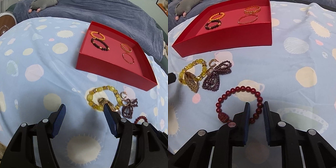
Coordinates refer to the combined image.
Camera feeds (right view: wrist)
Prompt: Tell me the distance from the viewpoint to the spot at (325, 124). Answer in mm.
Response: It's about 95 mm away.

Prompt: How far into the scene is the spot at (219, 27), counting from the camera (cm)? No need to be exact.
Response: About 25 cm.

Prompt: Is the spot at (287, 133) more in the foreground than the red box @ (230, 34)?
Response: Yes

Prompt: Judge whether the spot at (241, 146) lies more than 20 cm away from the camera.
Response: No

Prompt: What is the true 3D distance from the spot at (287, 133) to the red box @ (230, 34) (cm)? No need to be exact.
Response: My estimate is 17 cm.

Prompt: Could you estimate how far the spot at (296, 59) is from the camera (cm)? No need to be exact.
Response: Somewhere near 15 cm.

